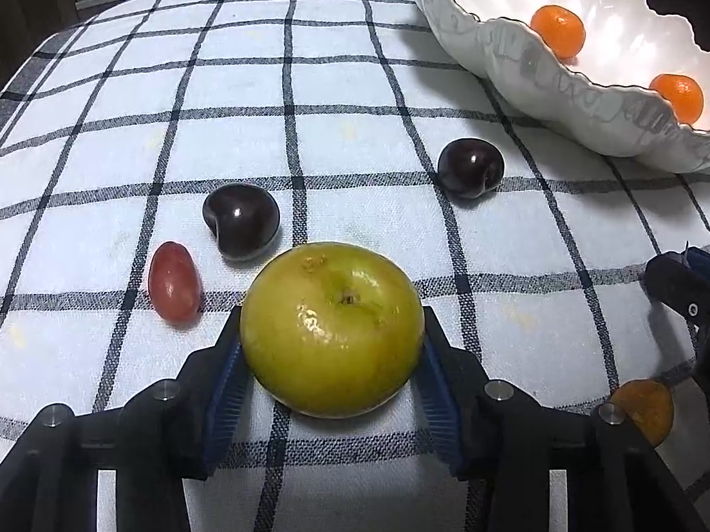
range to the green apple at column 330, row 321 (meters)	0.08
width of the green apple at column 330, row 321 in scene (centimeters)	4
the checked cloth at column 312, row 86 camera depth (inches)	8
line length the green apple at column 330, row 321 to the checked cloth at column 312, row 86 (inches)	6
